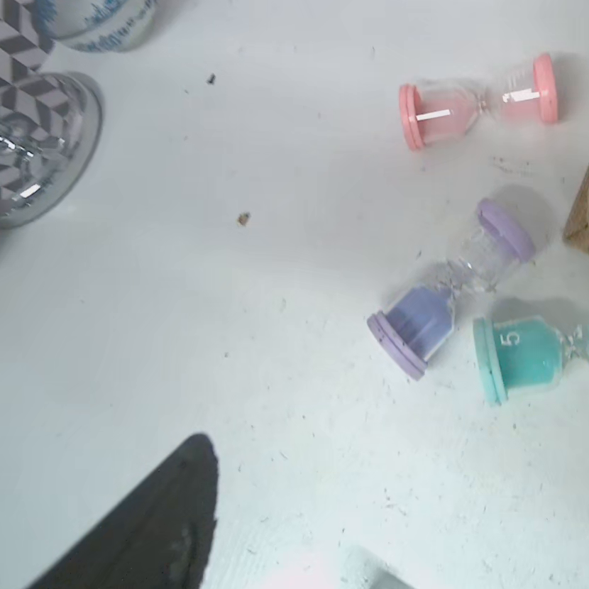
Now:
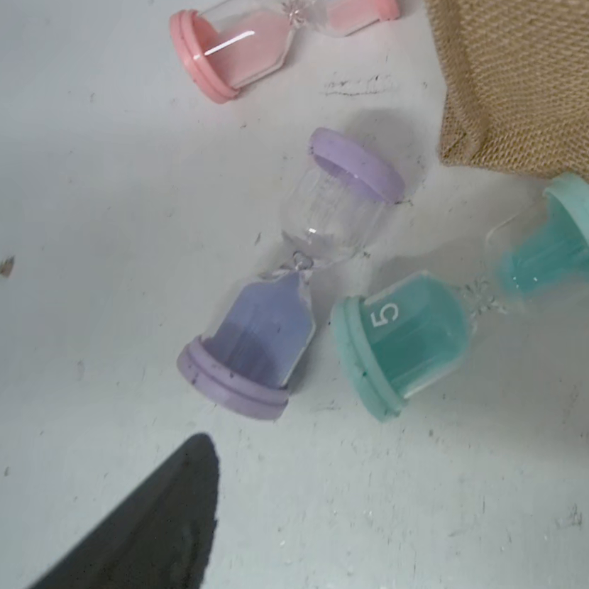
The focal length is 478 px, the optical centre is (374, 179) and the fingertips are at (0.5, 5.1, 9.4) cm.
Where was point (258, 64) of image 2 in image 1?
[447, 132]
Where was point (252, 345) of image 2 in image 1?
[413, 327]
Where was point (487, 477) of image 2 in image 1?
[547, 468]
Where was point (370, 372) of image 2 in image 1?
[494, 372]
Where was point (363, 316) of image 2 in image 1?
[495, 335]
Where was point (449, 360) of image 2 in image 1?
[544, 382]
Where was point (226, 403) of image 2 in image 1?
[396, 359]
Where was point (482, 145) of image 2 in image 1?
out of view
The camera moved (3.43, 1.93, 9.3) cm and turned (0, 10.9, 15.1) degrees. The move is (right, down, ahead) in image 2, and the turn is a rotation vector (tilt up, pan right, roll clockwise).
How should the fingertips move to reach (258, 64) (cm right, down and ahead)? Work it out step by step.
Match in image 1: (447, 132)
Lens distortion: small
Without the rotation = (447, 132) rotated by (0, -10.9, -15.1) degrees = (342, 127)
Shift in x = 342 - 258 = 84 px
Pixels from centre = 342 - 374 = -32 px
Depth = (focal length × move right - pixels from centre × move ahead) / shift = (478 × 3.43 - (-32) × 9.3) / 84 = (1639.54 - (-297.6)) / 84 = 1937.14 / 84 = 23.1 cm
Right of the camera ≈ -5.6 cm
Down from the camera ≈ -5.2 cm
Offset = (right, down, depth) - fingertips = (-5.6, -5.2, 23.1) - (0.5, 5.1, 9.4) = (-6.1, -10.3, 13.7) cm
If I closed now, would that point be between the fingertips? no
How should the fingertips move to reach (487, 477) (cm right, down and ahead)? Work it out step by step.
Match in image 1: (547, 468)
Lens distortion: small, but non-square pixels can throw off triangulation
Depth by eye ≈ 16.6 cm
Right of the camera ≈ 3.9 cm
Down from the camera ≈ 9.6 cm
Offset = (right, down, depth) - fingertips = (3.9, 9.6, 16.6) - (0.5, 5.1, 9.4) = (3.4, 4.5, 7.2) cm
If I closed now, would that point be between the fingertips? no
